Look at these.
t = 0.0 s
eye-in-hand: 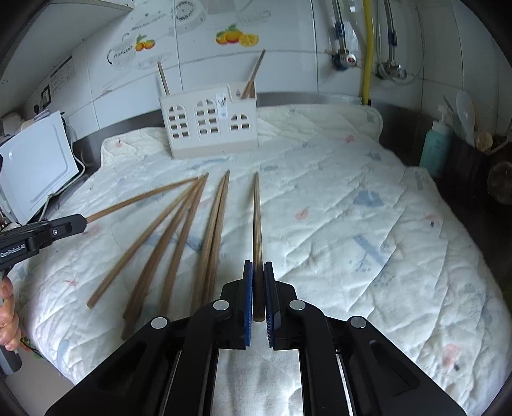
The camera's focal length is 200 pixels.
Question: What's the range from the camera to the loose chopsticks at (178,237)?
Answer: about 20.1cm

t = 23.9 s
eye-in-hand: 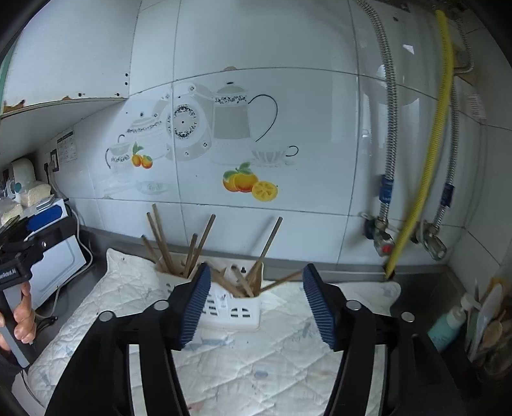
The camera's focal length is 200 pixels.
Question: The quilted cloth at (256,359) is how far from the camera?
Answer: about 28.3cm

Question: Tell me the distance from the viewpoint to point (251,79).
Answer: about 28.0cm

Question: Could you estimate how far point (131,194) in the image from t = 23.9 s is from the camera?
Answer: about 41.7cm

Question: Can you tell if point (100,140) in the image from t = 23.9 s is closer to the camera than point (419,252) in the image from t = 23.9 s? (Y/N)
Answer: N

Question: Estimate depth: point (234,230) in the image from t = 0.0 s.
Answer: about 20.4cm

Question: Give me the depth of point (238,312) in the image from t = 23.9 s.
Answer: about 32.4cm

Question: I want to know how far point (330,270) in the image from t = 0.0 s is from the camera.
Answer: about 15.3cm

